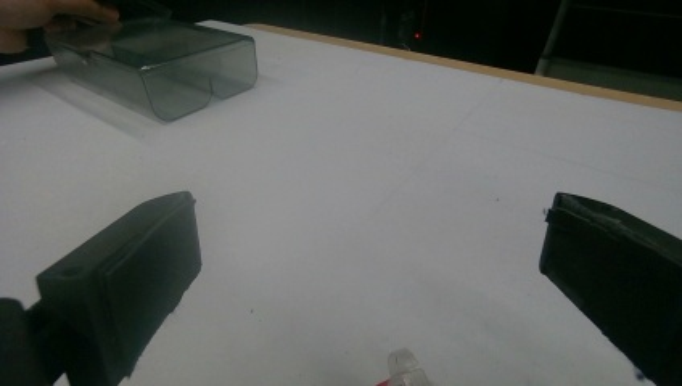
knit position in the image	not in view
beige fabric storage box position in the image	not found
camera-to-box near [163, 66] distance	28.8 centimeters
